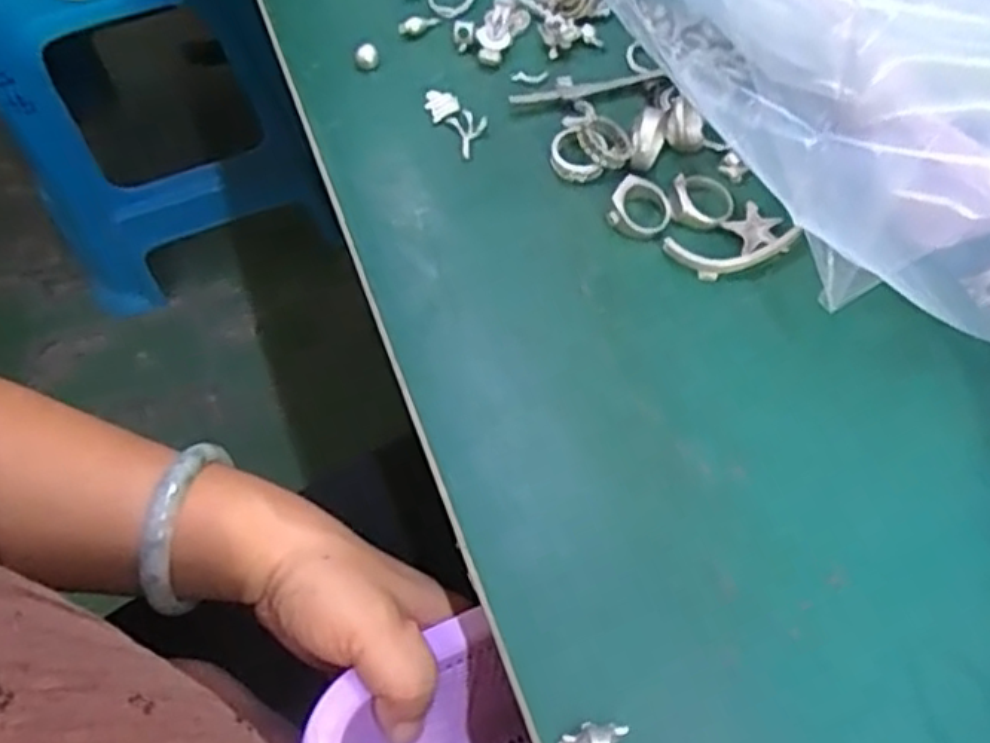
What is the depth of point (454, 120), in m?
0.354
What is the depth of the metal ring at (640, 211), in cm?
33.6
